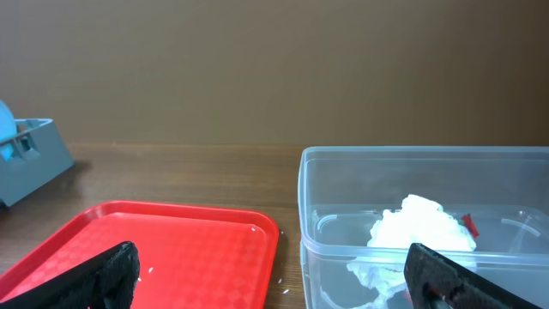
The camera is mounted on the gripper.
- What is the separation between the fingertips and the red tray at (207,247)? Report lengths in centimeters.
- 28.5 centimeters
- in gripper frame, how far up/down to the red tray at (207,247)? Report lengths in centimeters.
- down by 18.5 centimeters
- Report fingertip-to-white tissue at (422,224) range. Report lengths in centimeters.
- 26.2 centimeters
